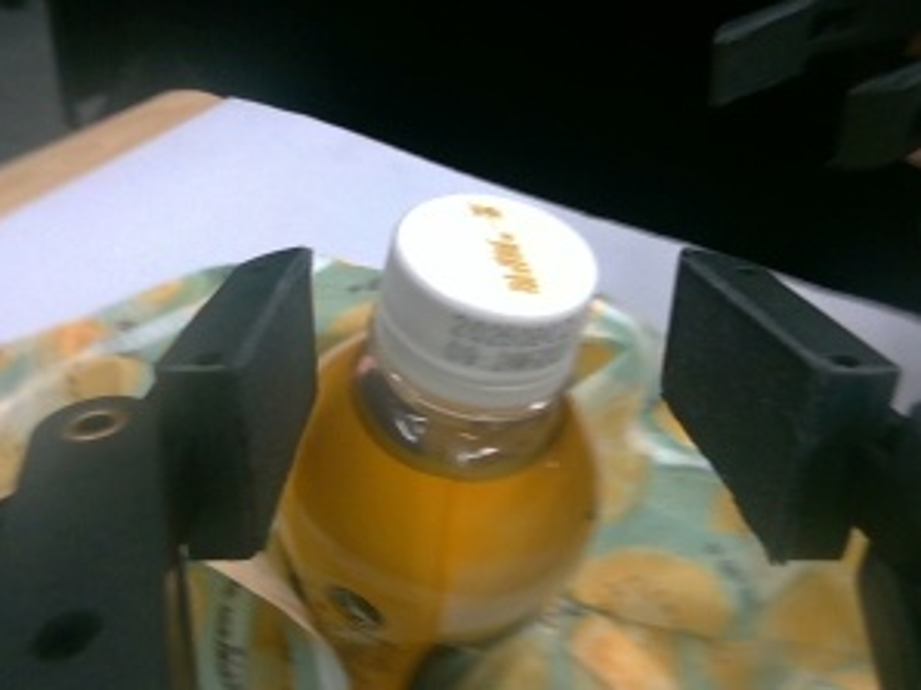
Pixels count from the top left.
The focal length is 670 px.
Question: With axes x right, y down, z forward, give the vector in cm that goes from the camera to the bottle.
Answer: (-0.2, 3.1, 10.2)

